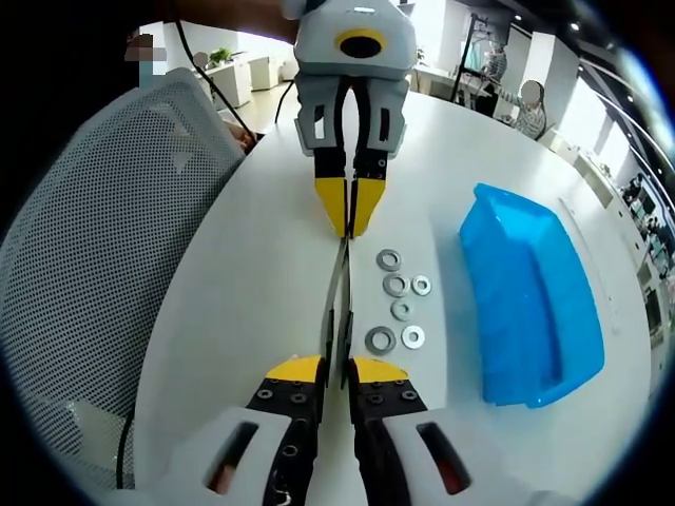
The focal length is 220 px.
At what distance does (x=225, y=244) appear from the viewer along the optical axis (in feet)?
0.550

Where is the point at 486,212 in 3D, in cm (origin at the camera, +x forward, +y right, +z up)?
(13.8, 11.1, 3.4)

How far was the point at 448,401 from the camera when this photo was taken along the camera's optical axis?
0.351 feet

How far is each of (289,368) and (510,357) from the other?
4.83 inches

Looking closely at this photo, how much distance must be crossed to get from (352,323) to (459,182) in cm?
22.1

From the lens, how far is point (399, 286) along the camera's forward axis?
0.505 ft

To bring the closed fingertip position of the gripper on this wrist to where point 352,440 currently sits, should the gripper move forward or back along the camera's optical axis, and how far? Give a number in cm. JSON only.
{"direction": "back", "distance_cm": 3.1}

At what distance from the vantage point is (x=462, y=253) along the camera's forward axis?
17.4 cm

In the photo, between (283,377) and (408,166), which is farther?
(408,166)

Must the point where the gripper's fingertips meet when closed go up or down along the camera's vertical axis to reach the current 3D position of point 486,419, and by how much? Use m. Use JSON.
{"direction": "down", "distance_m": 0.048}

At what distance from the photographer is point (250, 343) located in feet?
0.410

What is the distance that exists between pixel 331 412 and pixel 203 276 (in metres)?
0.132

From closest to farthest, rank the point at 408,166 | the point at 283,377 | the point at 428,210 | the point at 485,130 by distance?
the point at 283,377
the point at 428,210
the point at 408,166
the point at 485,130

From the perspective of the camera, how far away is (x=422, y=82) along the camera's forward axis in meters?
2.045

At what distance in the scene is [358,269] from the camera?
16.1 cm

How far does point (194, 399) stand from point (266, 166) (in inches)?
9.39

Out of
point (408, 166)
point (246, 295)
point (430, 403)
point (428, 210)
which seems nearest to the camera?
point (430, 403)

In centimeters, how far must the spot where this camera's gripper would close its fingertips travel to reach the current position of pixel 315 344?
2.0

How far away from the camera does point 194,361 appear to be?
0.113m

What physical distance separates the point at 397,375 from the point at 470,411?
0.080 m

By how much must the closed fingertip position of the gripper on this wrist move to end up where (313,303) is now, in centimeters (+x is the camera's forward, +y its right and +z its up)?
(1.8, -2.0, 3.2)

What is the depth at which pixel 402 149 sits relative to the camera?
0.897ft

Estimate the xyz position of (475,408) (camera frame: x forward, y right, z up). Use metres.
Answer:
(0.102, 0.091, -0.100)

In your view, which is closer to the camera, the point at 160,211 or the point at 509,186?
the point at 160,211

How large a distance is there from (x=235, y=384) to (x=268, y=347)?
33mm

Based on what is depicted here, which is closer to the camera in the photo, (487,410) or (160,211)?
(487,410)

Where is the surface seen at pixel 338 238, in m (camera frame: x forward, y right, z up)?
(0.176, 0.000, 0.015)
